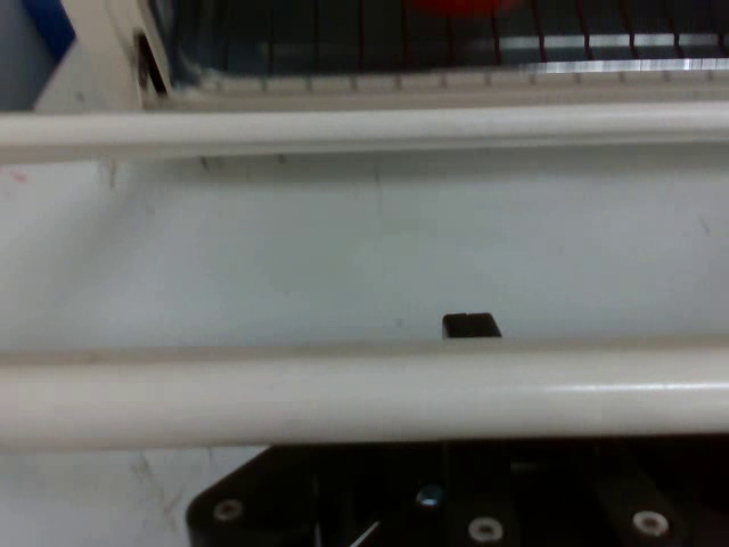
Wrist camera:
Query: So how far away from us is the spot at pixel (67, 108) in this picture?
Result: 40.6 cm.
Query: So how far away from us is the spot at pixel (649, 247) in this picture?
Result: 35.2 cm.
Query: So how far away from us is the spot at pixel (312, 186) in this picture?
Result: 37.4 cm.
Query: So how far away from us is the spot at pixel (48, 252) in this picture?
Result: 35.5 cm.
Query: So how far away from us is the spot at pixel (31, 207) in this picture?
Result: 36.9 cm.
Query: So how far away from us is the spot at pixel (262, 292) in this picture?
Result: 34.2 cm.
